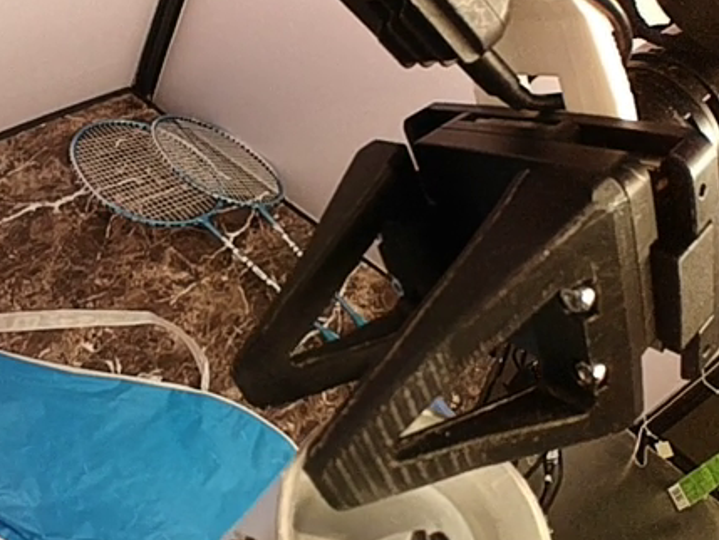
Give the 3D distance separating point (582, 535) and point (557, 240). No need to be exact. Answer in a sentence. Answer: The segment joining point (582, 535) and point (557, 240) has a length of 68 centimetres.
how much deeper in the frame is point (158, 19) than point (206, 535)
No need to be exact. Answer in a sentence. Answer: Measured from the camera, point (158, 19) sits behind point (206, 535) by 40 centimetres.
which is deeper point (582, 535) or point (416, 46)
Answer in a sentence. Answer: Between point (582, 535) and point (416, 46), the object deeper in the scene is point (582, 535).
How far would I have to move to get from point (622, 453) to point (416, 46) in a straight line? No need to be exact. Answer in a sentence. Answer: The distance of point (622, 453) from point (416, 46) is about 83 centimetres.
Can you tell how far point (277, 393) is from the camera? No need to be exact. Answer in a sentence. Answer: Seen from the camera, point (277, 393) lies at a depth of 16 centimetres.
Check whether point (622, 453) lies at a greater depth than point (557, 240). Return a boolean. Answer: true
